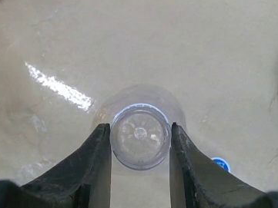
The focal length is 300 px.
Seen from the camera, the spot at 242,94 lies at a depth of 34.7 centimeters.
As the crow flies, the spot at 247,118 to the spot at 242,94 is 2.9 centimeters.
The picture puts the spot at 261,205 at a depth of 3.5 centimeters.
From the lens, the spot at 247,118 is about 34.2 centimeters away.
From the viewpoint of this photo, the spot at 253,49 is 35.5 centimeters away.
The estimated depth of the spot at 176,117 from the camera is 34.3 centimeters.
